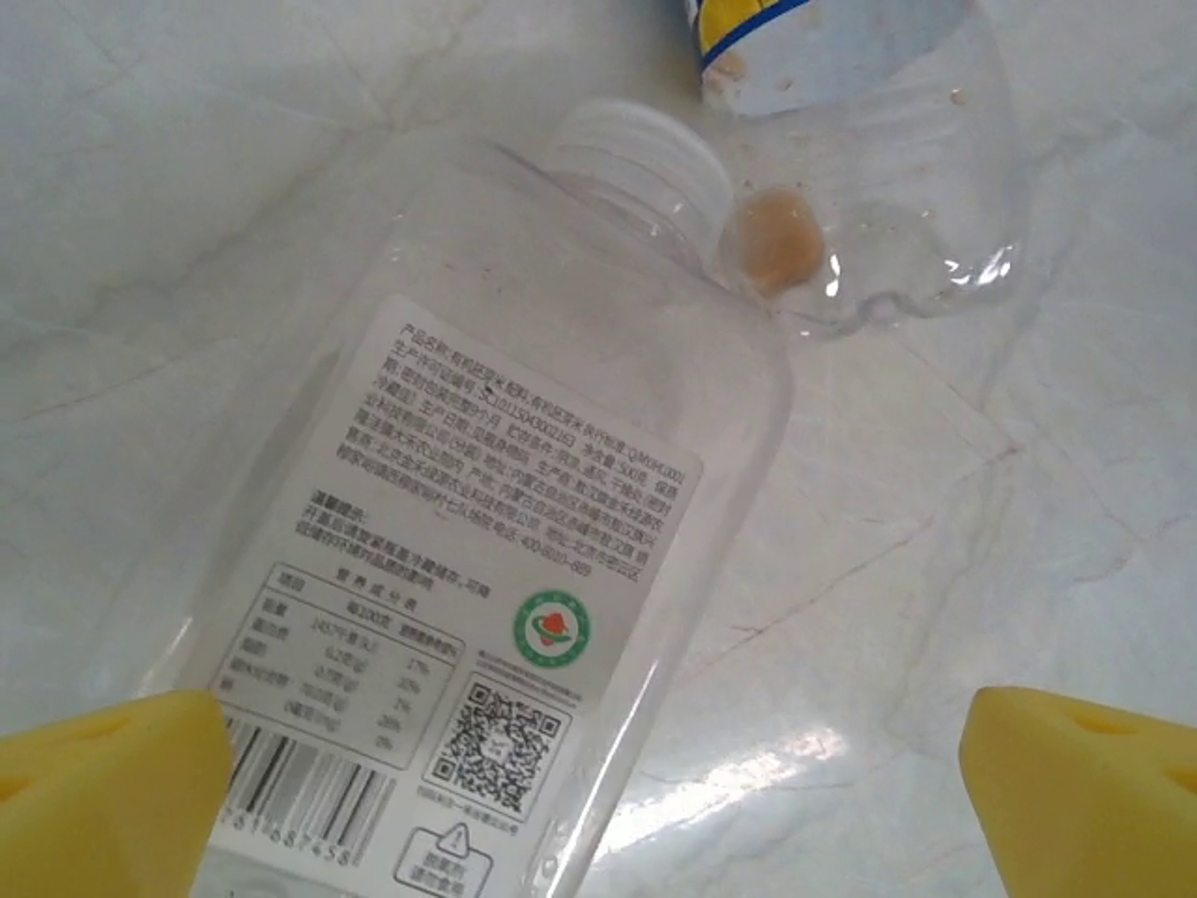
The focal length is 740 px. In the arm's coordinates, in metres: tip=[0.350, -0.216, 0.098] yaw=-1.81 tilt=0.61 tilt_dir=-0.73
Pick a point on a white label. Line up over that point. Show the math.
White label: pixel (451, 565)
Spot straight below the gripper: (544, 685)
Gap right in the image ~ -0.014 m
Gap up in the image ~ 0.019 m
Image right, in the arm's axes = (cos(yaw), sin(yaw)) = (cos(-1.81), sin(-1.81)) = (-0.237, -0.972)
Image up, in the arm's axes = (-sin(yaw), cos(yaw)) = (0.972, -0.237)
Move = gap right * image right + gap up * image up = -0.014 * (-0.237, -0.972) + 0.019 * (0.972, -0.237) = (0.022, 0.009) m
New position = tip + move = (0.350, -0.216) + (0.022, 0.009) = (0.372, -0.207) m
Length of the move = sqrt(0.022**2 + 0.009**2) = 0.024 m
Lined up before the move (within 0.02 m)? 0.024 >= 0.02, so no
